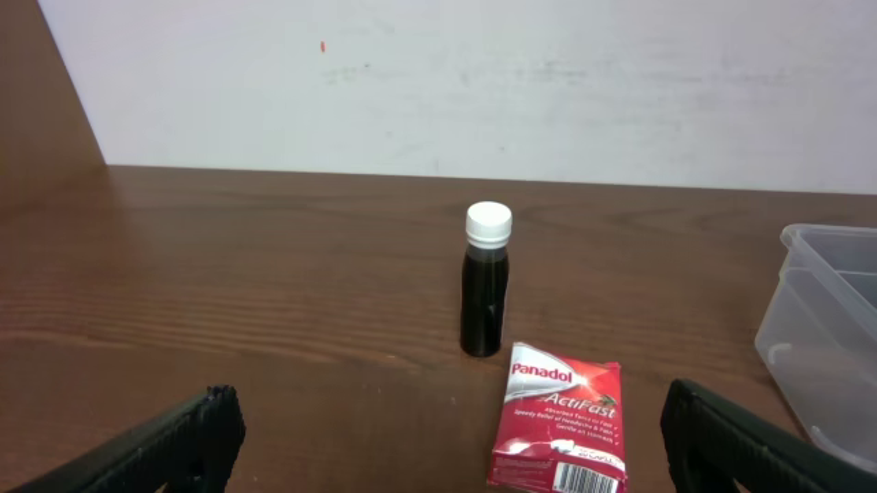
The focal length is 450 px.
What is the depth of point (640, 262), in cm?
44.7
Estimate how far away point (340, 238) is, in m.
0.48
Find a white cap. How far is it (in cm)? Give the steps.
Location: (488, 214)
Edges: (489, 201), (489, 248)
Size in pixels = 248 - 201 = 47 px
Physical size ≈ 3.1 cm
Distance from the camera = focal length · physical size / size in pixels = 450 · 3.1 / 47 = 29.7 cm
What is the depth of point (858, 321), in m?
0.23
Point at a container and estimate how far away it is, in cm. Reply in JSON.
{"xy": [817, 333], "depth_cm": 26.8}
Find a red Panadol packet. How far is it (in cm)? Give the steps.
Location: (558, 447)
Edges: (502, 412), (622, 434)
Size in pixels = √((622 - 502)² + (434 - 412)²) = 122 px
Physical size ≈ 6.5 cm
Distance from the camera = focal length · physical size / size in pixels = 450 · 6.5 / 122 = 24.0 cm
